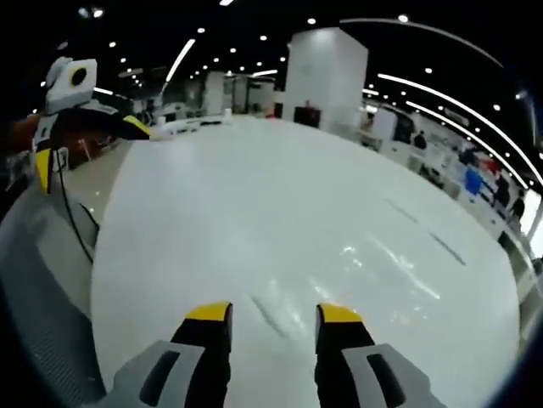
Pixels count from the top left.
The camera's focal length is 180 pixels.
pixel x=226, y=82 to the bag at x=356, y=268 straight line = 5.401m.
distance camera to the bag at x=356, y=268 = 0.211m.
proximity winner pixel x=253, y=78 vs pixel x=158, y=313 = Pixel x=158, y=313.
